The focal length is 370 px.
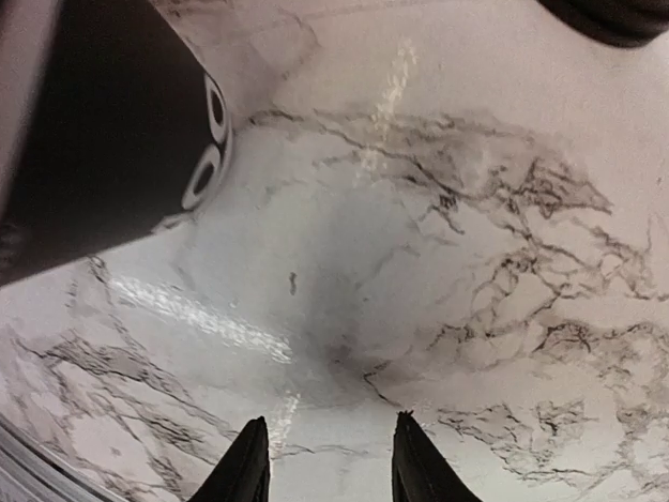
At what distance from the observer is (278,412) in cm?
13.0

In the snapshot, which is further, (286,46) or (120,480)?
(120,480)

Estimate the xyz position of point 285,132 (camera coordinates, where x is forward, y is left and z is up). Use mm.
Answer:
(119, 16, 40)

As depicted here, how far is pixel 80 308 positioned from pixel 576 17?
23.3 centimetres

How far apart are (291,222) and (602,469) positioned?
0.181 m

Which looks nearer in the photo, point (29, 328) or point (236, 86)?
point (236, 86)

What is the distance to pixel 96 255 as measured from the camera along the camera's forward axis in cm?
13.0

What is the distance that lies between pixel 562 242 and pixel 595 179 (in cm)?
2.8

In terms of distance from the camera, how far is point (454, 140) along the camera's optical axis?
115 mm

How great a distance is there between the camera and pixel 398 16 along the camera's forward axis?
4.38 inches

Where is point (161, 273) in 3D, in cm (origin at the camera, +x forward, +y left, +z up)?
(12.8, 6.5, -0.8)

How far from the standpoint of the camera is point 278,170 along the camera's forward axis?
0.121m

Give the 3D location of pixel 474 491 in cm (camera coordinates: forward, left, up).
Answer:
(12.7, -6.1, -10.3)

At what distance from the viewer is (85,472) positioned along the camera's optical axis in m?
0.146

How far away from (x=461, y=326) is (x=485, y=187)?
0.048 m

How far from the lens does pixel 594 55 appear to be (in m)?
0.105

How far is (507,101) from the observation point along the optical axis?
0.366 ft

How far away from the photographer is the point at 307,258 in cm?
12.3

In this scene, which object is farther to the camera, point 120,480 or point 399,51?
point 120,480

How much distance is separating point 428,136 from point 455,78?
0.077 ft

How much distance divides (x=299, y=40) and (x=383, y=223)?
71 millimetres
